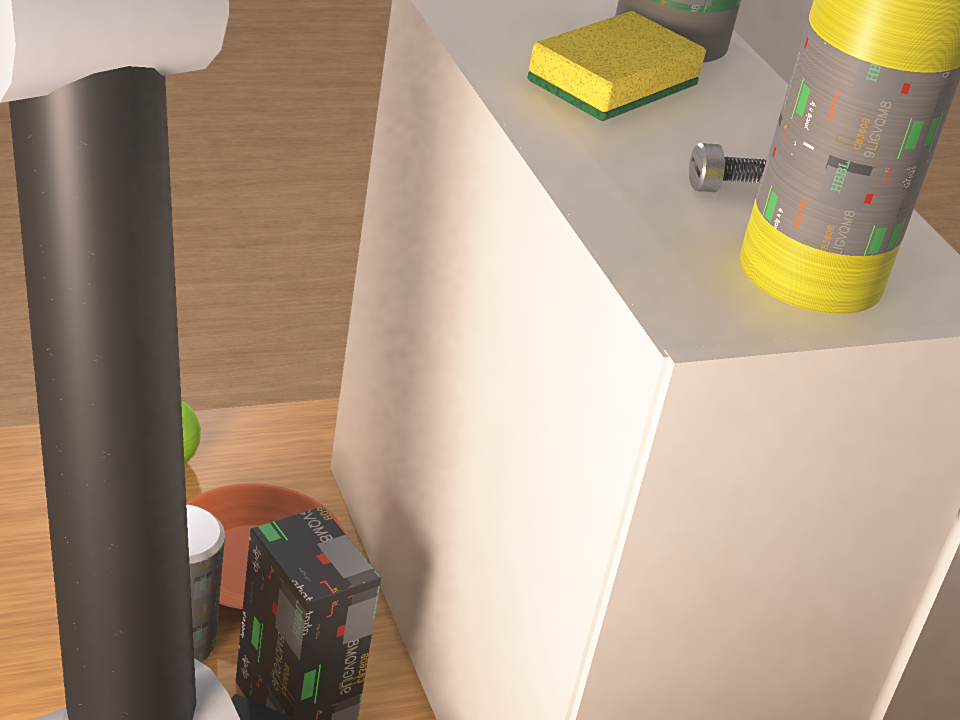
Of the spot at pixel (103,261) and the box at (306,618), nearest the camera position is the spot at pixel (103,261).
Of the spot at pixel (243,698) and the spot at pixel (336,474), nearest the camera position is the spot at pixel (243,698).
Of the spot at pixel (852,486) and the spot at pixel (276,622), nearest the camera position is the spot at pixel (852,486).
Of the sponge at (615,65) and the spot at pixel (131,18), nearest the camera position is the spot at pixel (131,18).
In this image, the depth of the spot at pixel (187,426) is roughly 145.6 cm.
